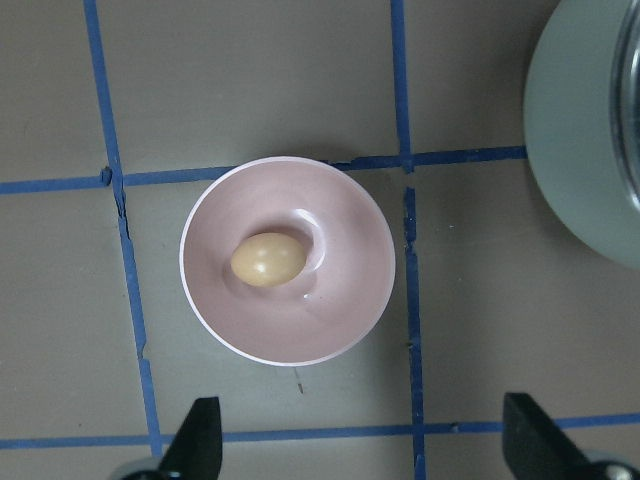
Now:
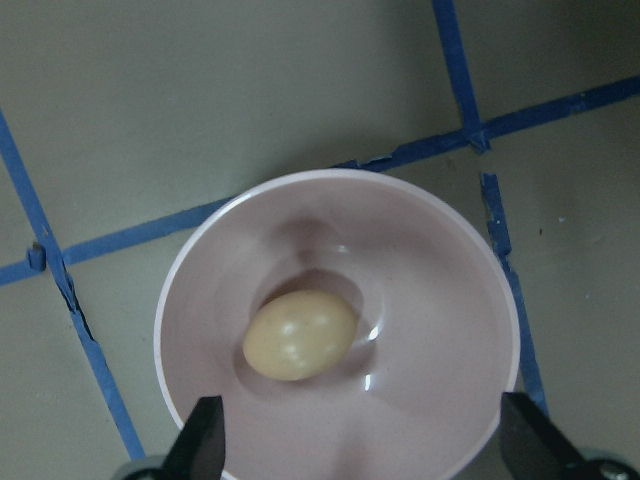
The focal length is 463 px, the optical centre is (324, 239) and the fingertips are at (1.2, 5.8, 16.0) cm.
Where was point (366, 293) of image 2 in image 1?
[316, 244]
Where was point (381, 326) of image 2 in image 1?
[319, 267]
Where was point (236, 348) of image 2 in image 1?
[226, 259]
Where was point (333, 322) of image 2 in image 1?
[291, 255]
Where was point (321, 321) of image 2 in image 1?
[283, 253]
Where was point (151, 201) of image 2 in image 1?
[190, 157]
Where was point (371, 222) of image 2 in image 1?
[328, 199]
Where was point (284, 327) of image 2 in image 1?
[260, 251]
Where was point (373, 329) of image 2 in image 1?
[314, 267]
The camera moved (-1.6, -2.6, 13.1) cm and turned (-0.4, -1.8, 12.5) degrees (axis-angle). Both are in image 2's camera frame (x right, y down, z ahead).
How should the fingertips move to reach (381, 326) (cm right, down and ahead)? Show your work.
Match in image 1: (319, 267)
Lens distortion: small
Corrected for the turn = (319, 267) rotated by (0.4, 1.8, -12.5) degrees = (339, 263)
Disparity in y = 263 - 326 = -63 px
Pixels from centre = 263 - 239 = 24 px
Depth = (focal length * move down - pixels from centre * move ahead) / disparity = (463 * (-2.6) - 24 * 13.1) / (-63) = (-1203.8 - 314.4) / (-63) = -1518.2 / (-63) = 24.1 cm
Right of the camera = (x - centre x) * depth / focal length = (381 - 324) * 24.1 / 463 = 3.0 cm
Down from the camera = (y - centre y) * depth / focal length = (326 - 239) * 24.1 / 463 = 4.5 cm
Offset = (right, down, depth) - fingertips = (3.0, 4.5, 24.1) - (1.2, 5.8, 16.0) = (1.8, -1.3, 8.1) cm
Between the fingers? no
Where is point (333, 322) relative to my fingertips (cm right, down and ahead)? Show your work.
Match in image 1: (291, 255)
Lens distortion: small
Corrected for the turn = (291, 255) rotated by (0.4, 1.8, -12.5) degrees = (309, 257)
Disparity in y = 257 - 322 = -65 px
Pixels from centre = 257 - 239 = 18 px
Depth = (focal length * move down - pixels from centre * move ahead) / disparity = (463 * (-2.6) - 18 * 13.1) / (-65) = (-1203.8 - 235.8) / (-65) = -1439.6 / (-65) = 22.1 cm
Right of the camera = (x - centre x) * depth / focal length = (333 - 324) * 22.1 / 463 = 0.4 cm
Down from the camera = (y - centre y) * depth / focal length = (322 - 239) * 22.1 / 463 = 4.0 cm
Offset = (right, down, depth) - fingertips = (0.4, 4.0, 22.1) - (1.2, 5.8, 16.0) = (-0.8, -1.8, 6.1) cm
Between the fingers? no
